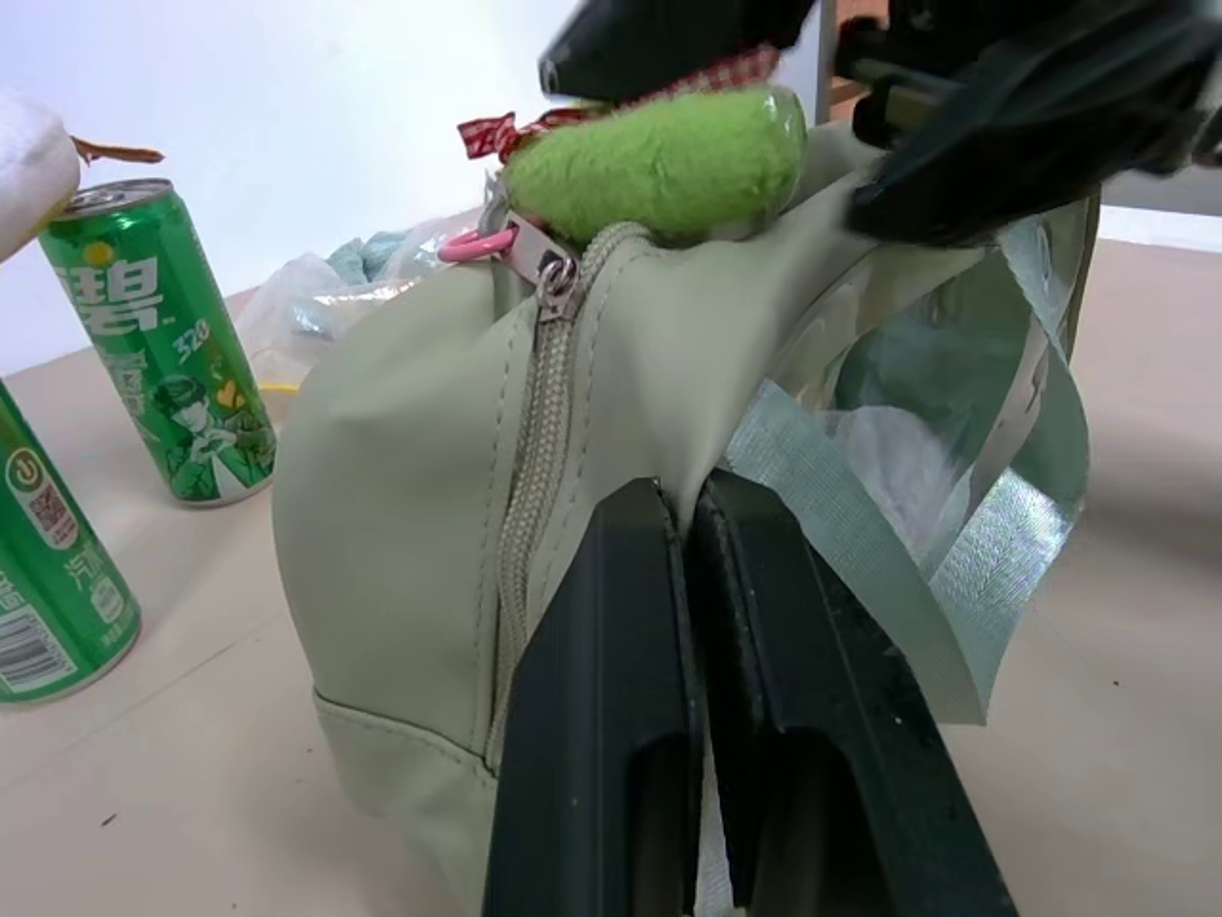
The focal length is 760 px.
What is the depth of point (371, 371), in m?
0.132
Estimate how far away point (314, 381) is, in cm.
13.8
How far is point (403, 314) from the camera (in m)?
0.136
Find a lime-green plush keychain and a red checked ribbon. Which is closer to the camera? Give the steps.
Lime-green plush keychain: pixel (694, 163), depth ~ 12.4 cm
Red checked ribbon: pixel (489, 134), depth ~ 16.1 cm
Comparison: 12.4 < 16.1
Closer: lime-green plush keychain
